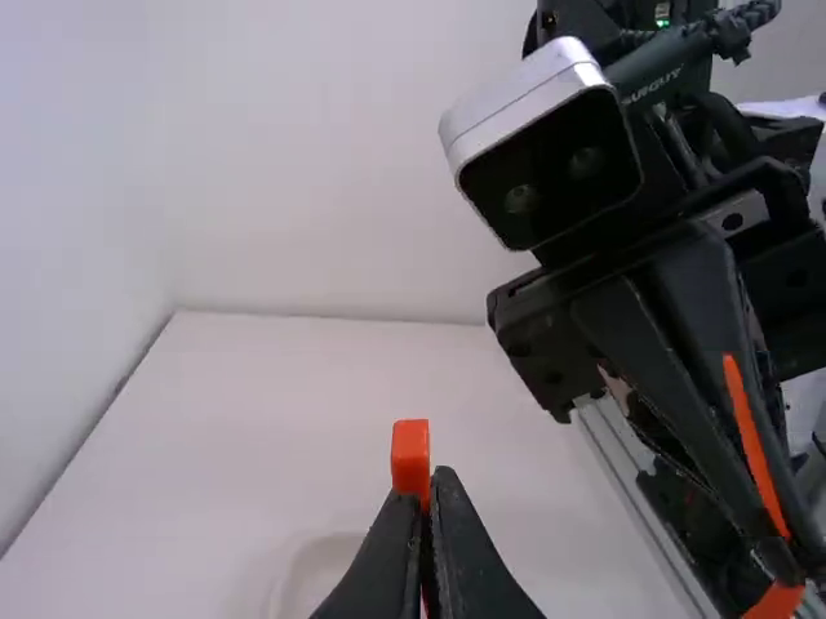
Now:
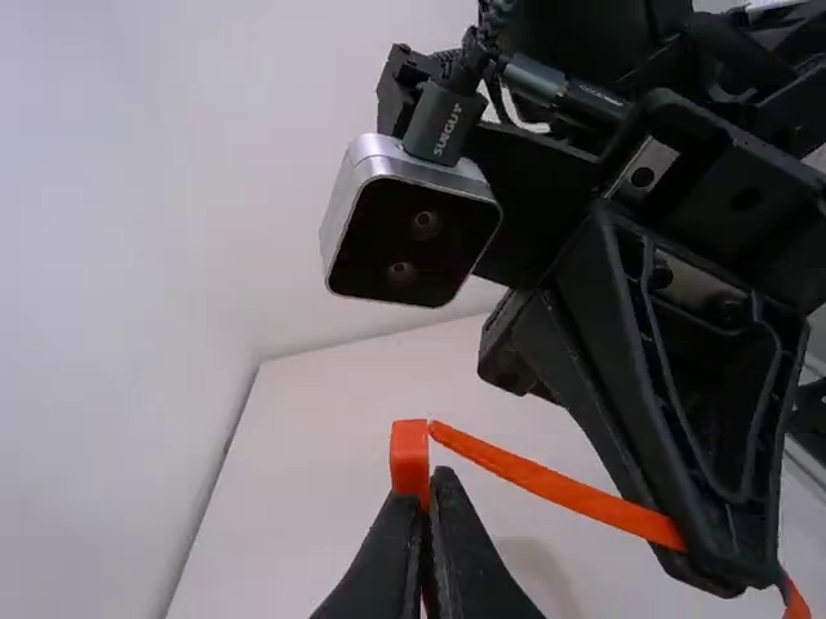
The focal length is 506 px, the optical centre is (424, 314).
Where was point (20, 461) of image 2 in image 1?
out of view
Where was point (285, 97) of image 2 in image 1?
[282, 59]
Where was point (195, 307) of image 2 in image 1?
[127, 236]
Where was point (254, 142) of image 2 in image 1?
[237, 92]
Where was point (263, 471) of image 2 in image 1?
[155, 419]
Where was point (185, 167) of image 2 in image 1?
[157, 91]
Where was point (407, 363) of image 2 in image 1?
[326, 349]
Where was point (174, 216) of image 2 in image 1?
[132, 137]
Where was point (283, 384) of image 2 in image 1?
[195, 338]
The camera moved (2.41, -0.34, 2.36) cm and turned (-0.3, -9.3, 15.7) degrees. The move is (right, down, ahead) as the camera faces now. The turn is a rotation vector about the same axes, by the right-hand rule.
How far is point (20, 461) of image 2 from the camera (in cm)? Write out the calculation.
Match in image 1: out of view, so can't triangulate
Depth by eye ≈ 40.9 cm
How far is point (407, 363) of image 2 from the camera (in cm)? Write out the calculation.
Match in image 1: (326, 349)
Lens distortion: small
Without the rotation = (326, 349) rotated by (0.3, 9.3, -15.7) degrees = (421, 360)
Disparity in x = 421 − 407 = 14 px
Pixels from centre = 421 − 424 = -3 px
Depth = (focal length × move right − pixels from centre × move ahead) / disparity = (506 × 2.41 − (-3) × 2.36) / 14 = (1219.46 − (-7.08)) / 14 = 1226.54 / 14 = 87.6 cm
